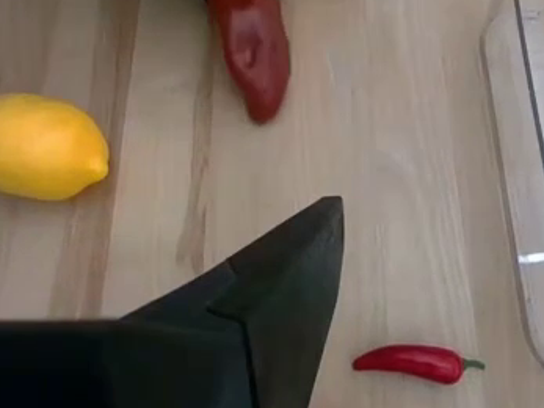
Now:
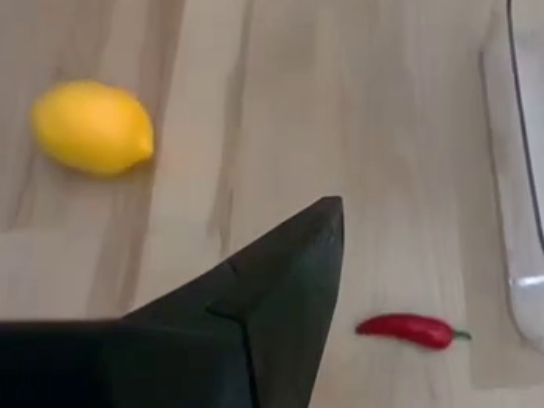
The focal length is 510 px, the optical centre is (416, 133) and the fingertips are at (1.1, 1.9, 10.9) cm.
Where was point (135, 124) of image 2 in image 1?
[85, 141]
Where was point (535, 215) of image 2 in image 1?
out of view
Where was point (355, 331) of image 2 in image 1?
[352, 367]
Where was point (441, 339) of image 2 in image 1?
[450, 372]
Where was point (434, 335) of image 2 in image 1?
[443, 367]
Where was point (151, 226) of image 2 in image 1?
[111, 256]
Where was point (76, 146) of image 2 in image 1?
[13, 169]
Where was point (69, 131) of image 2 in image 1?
[5, 152]
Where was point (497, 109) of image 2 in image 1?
[504, 101]
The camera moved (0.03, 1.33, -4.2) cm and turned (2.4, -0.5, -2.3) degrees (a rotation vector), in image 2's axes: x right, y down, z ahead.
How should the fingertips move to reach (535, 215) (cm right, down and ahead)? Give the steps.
Match in image 1: out of view, so can't triangulate
Depth by eye ~ 32.4 cm
Right of the camera = (x - centre x) * depth / focal length = (535 - 416) * 32.4 / 510 = 7.6 cm
Down from the camera = (y - centre y) * depth / focal length = (215 - 133) * 32.4 / 510 = 5.2 cm
Offset = (right, down, depth) - fingertips = (7.6, 5.2, 32.4) - (1.1, 1.9, 10.9) = (6.5, 3.3, 21.5) cm
Between the fingers? no
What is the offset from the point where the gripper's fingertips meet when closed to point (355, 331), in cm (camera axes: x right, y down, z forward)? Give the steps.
Match in image 1: (352, 367)
Lens distortion: small
Corrected for the turn = (352, 367) rotated by (-2.4, 0.5, 2.3) degrees = (345, 390)
Shift in y = 390 - 331 = 59 px
Pixels from centre = 390 - 133 = 257 px
Depth = (focal length * move down - pixels from centre * move ahead) / shift = (510 * 1.33 - 257 * (-4.2)) / 59 = (678.3 - (-1079.4)) / 59 = 1757.7 / 59 = 29.8 cm
Right of the camera = (x - centre x) * depth / focal length = (355 - 416) * 29.8 / 510 = -3.6 cm
Down from the camera = (y - centre y) * depth / focal length = (331 - 133) * 29.8 / 510 = 11.6 cm
Offset = (right, down, depth) - fingertips = (-3.6, 11.6, 29.8) - (1.1, 1.9, 10.9) = (-4.7, 9.7, 18.9) cm
Between the fingers? no
